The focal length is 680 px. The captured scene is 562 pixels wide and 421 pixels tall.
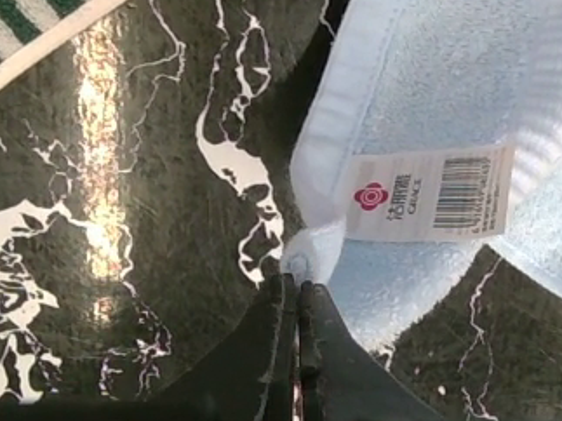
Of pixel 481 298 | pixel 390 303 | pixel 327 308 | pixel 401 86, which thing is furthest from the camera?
pixel 481 298

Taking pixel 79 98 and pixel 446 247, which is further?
pixel 79 98

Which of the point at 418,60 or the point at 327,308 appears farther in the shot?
the point at 418,60

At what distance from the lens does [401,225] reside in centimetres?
20.9

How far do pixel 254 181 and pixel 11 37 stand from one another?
0.092 metres

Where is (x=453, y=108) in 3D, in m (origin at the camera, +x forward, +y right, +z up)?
(0.220, 0.056, 0.033)

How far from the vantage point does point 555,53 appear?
213 mm

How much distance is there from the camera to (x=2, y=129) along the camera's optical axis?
0.760 feet

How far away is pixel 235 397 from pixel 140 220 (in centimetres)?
17.2

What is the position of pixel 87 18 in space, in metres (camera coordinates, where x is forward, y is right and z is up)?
(0.218, -0.061, 0.061)

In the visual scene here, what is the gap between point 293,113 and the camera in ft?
0.771

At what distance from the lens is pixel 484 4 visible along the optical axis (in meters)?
0.215

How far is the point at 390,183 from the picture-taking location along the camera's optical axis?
21.7cm

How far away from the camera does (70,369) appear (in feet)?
0.873

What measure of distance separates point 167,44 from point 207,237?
0.070 m

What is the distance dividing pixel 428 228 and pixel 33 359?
0.160 m

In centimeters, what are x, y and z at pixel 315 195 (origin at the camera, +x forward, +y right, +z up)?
(22.6, 1.2, 0.5)

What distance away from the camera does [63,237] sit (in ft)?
0.809

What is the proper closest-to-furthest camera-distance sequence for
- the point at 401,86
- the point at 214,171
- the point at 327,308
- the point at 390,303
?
the point at 327,308 → the point at 390,303 → the point at 401,86 → the point at 214,171

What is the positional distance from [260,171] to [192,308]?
0.060 metres

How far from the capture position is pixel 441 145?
22.1 centimetres

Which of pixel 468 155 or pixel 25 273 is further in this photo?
pixel 25 273

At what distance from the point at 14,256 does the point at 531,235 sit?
189mm
